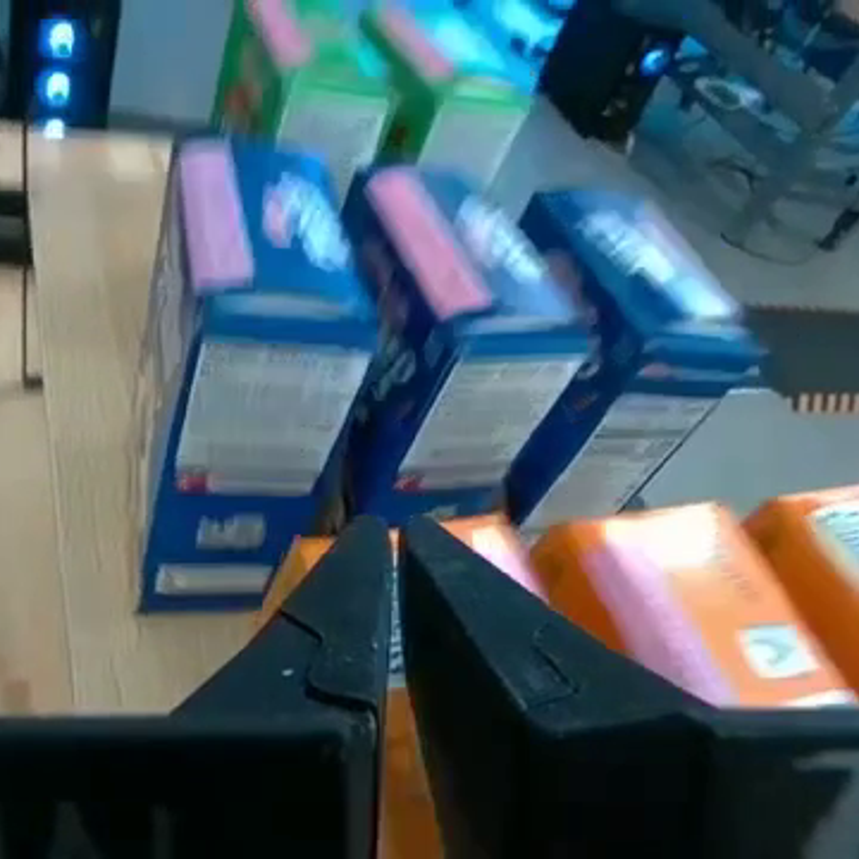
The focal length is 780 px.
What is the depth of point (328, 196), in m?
0.19
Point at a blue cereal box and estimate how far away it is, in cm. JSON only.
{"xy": [261, 337], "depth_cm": 16.1}
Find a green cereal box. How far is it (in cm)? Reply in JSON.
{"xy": [304, 94], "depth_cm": 24.7}
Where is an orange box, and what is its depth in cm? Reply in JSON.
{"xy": [659, 576], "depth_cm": 14.0}
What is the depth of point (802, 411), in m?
2.23
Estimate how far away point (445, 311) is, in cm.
18.0
